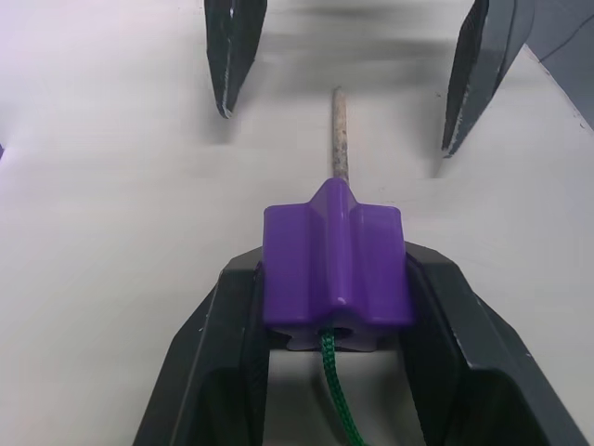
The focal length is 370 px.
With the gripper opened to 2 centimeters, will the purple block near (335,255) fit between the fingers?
no
